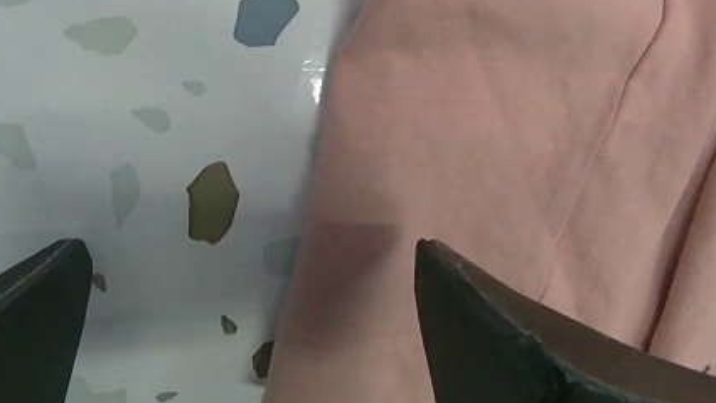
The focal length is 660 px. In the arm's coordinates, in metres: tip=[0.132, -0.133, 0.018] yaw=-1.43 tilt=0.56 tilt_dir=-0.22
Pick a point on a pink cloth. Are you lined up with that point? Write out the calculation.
Pink cloth: pixel (571, 85)
Where the gripper would land: (240, 232)
Error right in the picture ≈ 0.086 m
Error up in the picture ≈ 0.033 m
Picture right, in the arm's axes = (cos(yaw), sin(yaw)) = (cos(-1.43), sin(-1.43)) = (0.140, -0.990)
Picture up, in the arm's axes = (-sin(yaw), cos(yaw)) = (0.990, 0.140)
Move = error right × picture right + error up × picture up = 0.086 × (0.140, -0.990) + 0.033 × (0.990, 0.140) = (0.045, -0.081) m
New position = tip + move = (0.132, -0.133) + (0.045, -0.081) = (0.177, -0.214) m
Distance to move = √(0.045² + (-0.081)²) = 0.093 m
Lined up (within 0.02 m)? 0.093 ≥ 0.02, so no
